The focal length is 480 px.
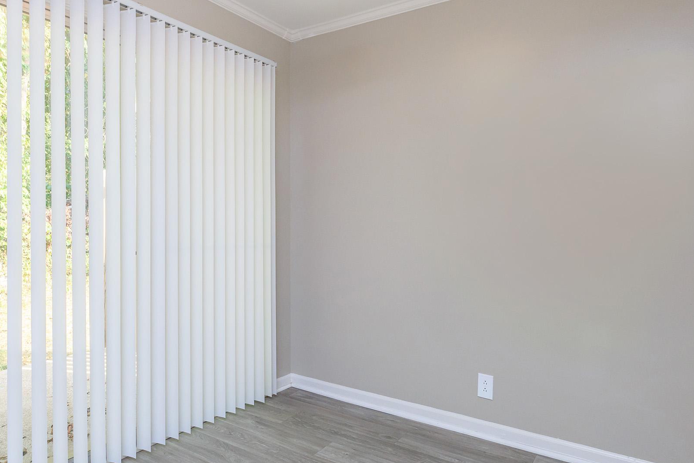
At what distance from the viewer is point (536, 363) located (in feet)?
8.76

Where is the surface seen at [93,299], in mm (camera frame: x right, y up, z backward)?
(-1232, -332, -2276)

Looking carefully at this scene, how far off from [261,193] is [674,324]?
2.49 meters

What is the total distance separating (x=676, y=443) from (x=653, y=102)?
5.37 feet

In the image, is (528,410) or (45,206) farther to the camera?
(528,410)

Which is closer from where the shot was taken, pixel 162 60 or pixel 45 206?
pixel 45 206

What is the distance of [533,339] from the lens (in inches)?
106

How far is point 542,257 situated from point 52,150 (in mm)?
2509

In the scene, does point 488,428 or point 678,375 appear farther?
point 488,428

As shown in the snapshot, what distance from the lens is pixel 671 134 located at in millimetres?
2350

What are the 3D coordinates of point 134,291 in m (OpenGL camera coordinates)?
(-1.11, -0.31, -2.45)

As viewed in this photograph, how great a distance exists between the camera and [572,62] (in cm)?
259

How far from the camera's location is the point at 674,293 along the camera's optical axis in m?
2.34

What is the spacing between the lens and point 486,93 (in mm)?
2829

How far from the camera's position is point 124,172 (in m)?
2.42

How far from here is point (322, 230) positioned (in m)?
3.49

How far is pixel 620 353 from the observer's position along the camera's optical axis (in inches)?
96.7

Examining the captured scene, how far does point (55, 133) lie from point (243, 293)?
149 cm

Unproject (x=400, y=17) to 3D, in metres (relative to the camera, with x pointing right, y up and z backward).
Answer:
(0.34, 1.38, -3.14)

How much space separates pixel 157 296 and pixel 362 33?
2177mm

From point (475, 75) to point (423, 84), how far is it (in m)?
0.33
